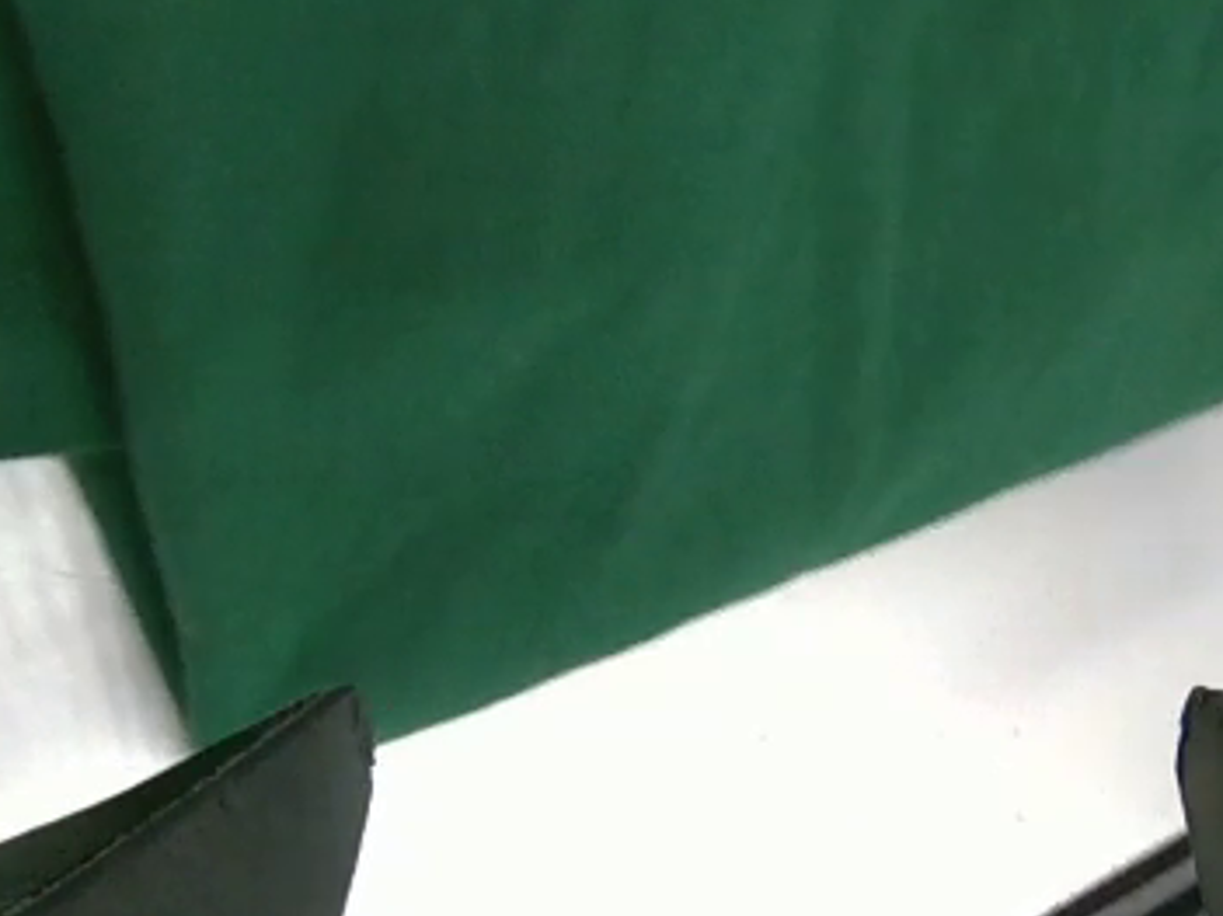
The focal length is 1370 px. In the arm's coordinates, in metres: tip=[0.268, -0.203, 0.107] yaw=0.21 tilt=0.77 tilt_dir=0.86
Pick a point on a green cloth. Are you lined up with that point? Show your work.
Green cloth: pixel (548, 175)
Spot straight below the gripper: (462, 502)
Offset right in the picture ≈ 0.018 m
Offset up in the picture ≈ 0.046 m
Picture right, in the arm's axes = (cos(yaw), sin(yaw)) = (cos(0.21), sin(0.21)) = (0.978, 0.208)
Picture up, in the arm's axes = (-sin(yaw), cos(yaw)) = (-0.208, 0.978)
Move = offset right × picture right + offset up × picture up = 0.018 × (0.978, 0.208) + 0.046 × (-0.208, 0.978) = (0.008, 0.049) m
New position = tip + move = (0.268, -0.203) + (0.008, 0.049) = (0.276, -0.154) m
Distance to move = √(0.008² + 0.049²) = 0.050 m
Lined up (within 0.02 m)? 0.050 ≥ 0.02, so no
